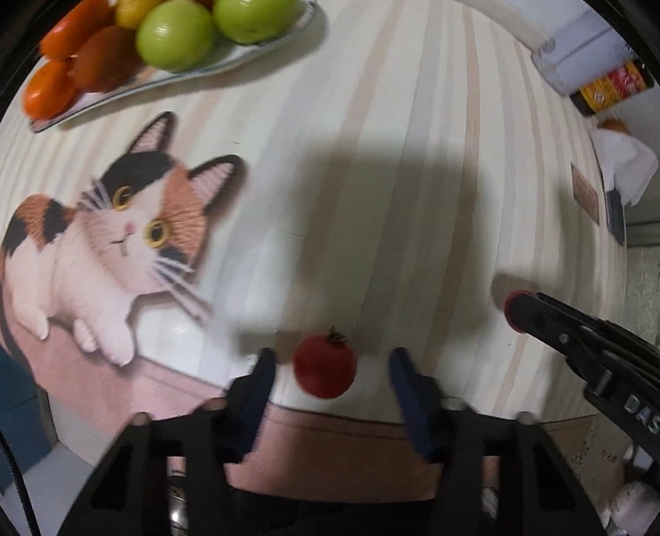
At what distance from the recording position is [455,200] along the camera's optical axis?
15.3 centimetres

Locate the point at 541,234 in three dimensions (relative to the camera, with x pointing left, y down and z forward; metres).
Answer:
(-0.175, -0.031, 0.167)

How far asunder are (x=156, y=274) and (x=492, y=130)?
0.257 meters

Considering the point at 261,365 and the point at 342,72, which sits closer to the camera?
the point at 261,365

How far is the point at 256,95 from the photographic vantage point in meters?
0.137

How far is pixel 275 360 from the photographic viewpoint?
10.5 centimetres

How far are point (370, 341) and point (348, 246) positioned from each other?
5.2 cm

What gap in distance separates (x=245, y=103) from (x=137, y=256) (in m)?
0.112

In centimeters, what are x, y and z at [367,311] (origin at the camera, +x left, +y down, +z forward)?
(-2.0, 2.3, 13.9)

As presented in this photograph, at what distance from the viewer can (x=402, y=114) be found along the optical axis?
0.495ft

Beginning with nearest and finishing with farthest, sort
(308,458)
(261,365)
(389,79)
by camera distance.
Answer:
1. (261,365)
2. (308,458)
3. (389,79)

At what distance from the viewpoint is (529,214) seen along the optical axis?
0.165 meters

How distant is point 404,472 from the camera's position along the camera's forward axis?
0.451 feet

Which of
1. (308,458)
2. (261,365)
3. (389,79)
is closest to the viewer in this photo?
(261,365)

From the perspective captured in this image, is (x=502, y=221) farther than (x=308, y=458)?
Yes

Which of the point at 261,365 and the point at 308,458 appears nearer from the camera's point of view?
the point at 261,365

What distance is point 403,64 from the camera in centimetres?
15.5

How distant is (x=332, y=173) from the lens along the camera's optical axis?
0.462ft

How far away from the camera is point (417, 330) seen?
0.143 metres

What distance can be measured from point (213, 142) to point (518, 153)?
23.1 cm

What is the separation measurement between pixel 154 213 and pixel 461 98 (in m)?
0.233

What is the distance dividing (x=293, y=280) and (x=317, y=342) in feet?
0.112

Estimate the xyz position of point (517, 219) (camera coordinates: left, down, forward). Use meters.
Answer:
(-0.142, -0.039, 0.162)
